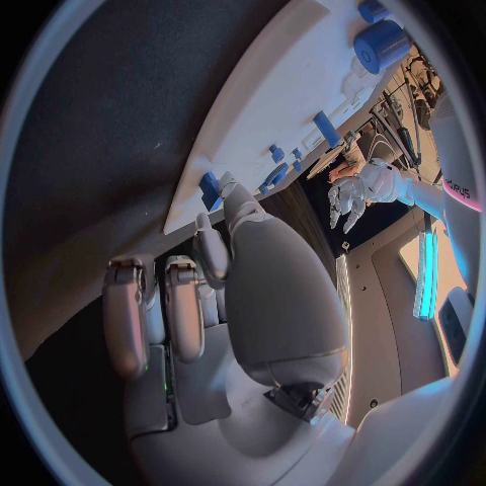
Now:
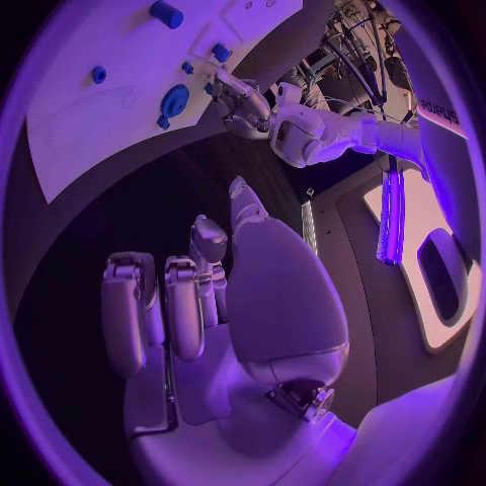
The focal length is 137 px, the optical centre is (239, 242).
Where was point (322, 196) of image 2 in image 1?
[357, 250]
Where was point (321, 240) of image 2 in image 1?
[356, 296]
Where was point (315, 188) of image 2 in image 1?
[351, 242]
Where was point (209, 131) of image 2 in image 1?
[274, 190]
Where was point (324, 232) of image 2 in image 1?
[359, 288]
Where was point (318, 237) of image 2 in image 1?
[353, 292]
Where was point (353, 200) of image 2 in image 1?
[389, 255]
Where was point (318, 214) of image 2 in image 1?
[353, 269]
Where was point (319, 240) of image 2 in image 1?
[354, 296]
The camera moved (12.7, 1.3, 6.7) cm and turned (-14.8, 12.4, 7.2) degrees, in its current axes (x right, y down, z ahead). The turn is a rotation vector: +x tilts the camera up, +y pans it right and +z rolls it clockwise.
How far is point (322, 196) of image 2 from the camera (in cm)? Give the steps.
In image 1: (357, 250)
Lens distortion: too large to triangulate
Depth by eye ≈ 232.1 cm
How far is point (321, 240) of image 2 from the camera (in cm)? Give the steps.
In image 1: (356, 296)
Lens distortion: too large to triangulate
Depth by eye ≈ 183.4 cm
